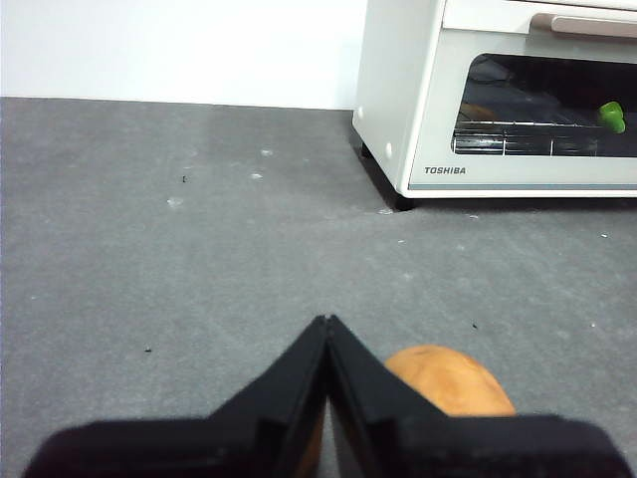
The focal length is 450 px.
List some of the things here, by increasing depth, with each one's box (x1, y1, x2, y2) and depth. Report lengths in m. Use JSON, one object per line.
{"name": "orange round object", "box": [385, 345, 516, 416], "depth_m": 0.167}
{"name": "white toaster oven", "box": [353, 0, 637, 199], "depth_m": 0.385}
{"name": "green pepper", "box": [598, 101, 626, 133], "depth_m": 0.425}

